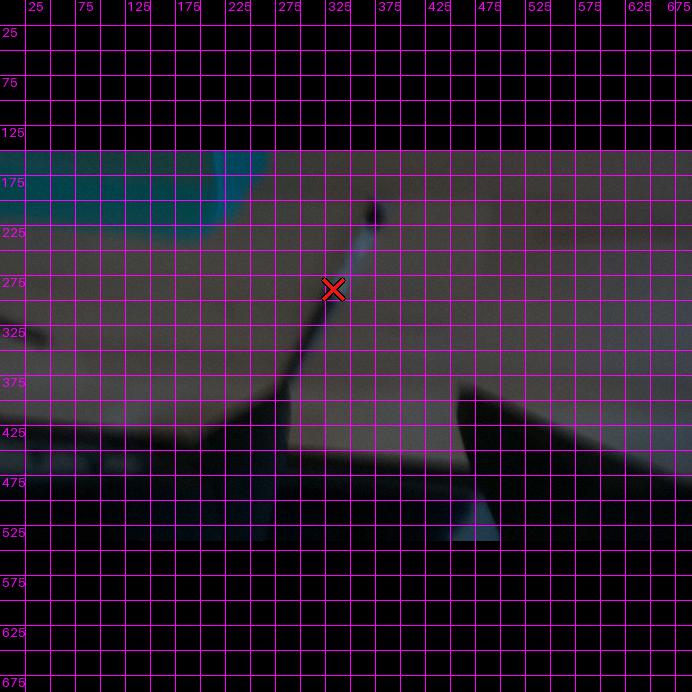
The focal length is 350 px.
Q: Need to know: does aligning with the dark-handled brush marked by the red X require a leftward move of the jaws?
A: yes
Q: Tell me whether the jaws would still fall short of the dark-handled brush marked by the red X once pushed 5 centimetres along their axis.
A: yes
